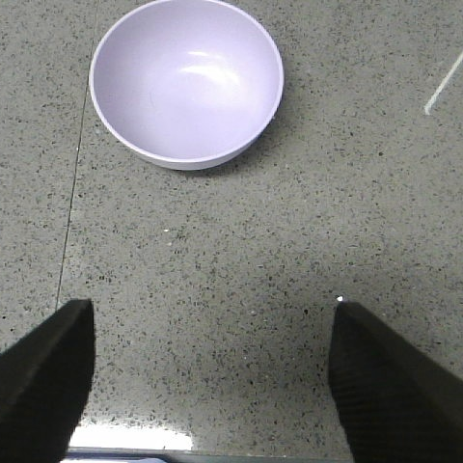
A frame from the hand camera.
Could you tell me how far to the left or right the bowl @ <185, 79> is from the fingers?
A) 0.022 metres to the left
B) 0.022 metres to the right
A) 0.022 metres to the left

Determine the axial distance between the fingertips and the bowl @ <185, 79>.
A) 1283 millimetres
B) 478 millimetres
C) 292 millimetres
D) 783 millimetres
C) 292 millimetres

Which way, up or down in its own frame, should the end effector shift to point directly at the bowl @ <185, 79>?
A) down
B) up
B) up

